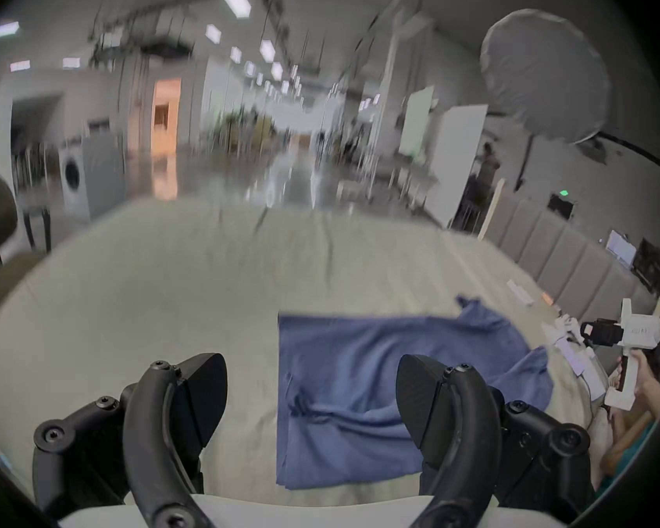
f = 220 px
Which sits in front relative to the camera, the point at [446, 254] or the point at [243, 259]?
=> The point at [243, 259].
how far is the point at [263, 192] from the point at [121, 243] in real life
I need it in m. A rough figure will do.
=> 2.55 meters.
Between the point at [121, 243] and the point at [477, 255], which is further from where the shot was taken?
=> The point at [477, 255].
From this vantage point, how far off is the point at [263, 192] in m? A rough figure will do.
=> 2.85 meters.
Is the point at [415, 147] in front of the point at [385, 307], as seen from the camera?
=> No.
